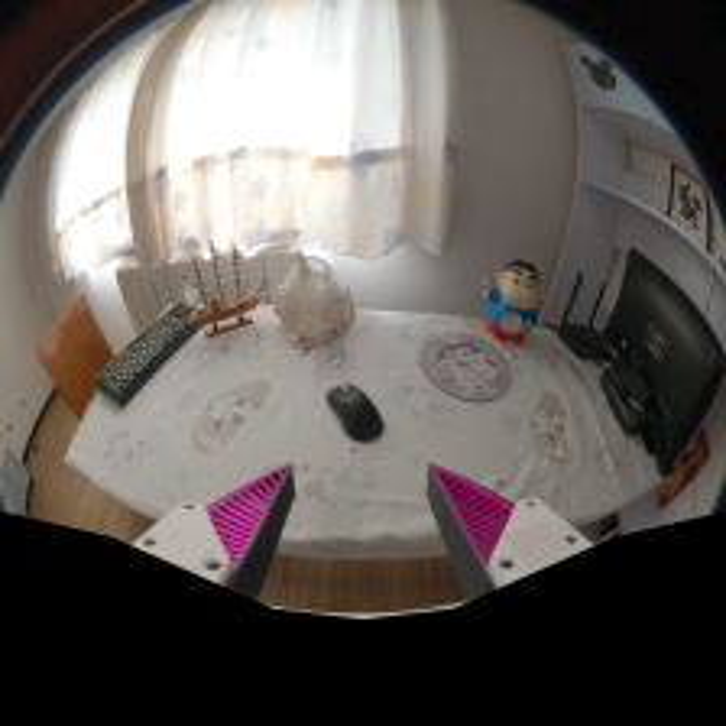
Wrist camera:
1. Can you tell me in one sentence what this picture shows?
A gripper with pink-ribbed fingers faces a cloth-covered table by a bright curtained window, with a mouse, a keyboard, a model ship, a cartoon figurine and a monitor on it.
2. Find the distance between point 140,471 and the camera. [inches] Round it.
About 14 inches
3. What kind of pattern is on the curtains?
The curtains have a pattern of stars on a pale background.
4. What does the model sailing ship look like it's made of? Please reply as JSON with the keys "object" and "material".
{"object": "model sailing ship", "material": "wood"}
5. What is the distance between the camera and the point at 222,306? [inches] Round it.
About 24 inches
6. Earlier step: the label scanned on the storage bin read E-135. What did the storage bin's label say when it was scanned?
The storage bin's label read E-135.
